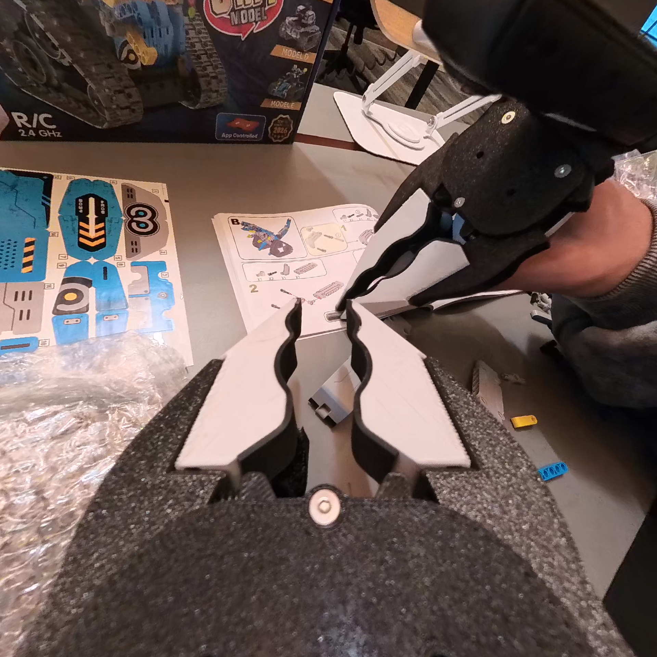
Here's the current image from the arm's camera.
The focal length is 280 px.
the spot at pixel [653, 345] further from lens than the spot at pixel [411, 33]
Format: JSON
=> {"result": false}
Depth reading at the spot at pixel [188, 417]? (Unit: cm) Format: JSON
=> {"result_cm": 7.3}
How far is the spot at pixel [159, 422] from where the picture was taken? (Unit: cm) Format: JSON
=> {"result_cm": 7.2}
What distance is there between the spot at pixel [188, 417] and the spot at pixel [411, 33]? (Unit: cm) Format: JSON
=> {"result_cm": 41.5}
